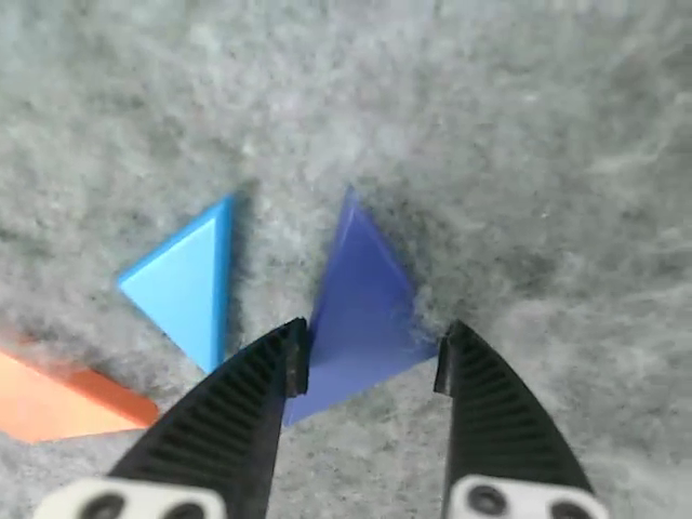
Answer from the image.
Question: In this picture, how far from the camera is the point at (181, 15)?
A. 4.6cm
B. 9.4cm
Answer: B.

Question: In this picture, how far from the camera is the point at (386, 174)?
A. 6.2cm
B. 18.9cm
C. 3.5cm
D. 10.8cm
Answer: D.

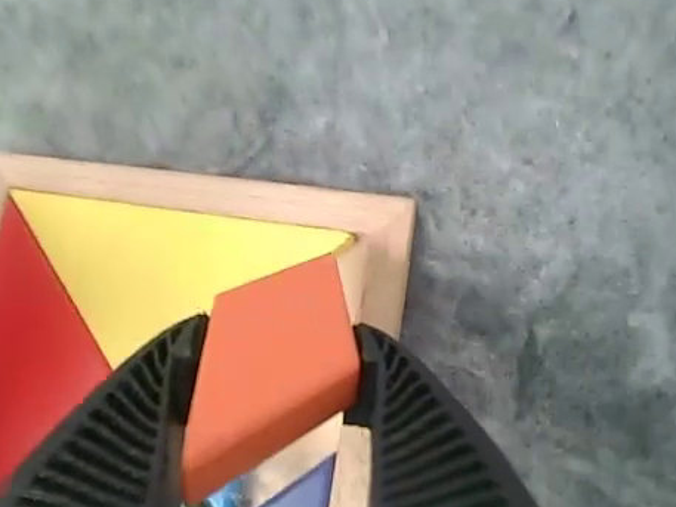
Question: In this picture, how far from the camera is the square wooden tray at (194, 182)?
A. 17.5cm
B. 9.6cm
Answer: A.

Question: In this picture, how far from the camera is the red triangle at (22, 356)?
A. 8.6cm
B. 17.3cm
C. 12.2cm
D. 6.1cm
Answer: B.

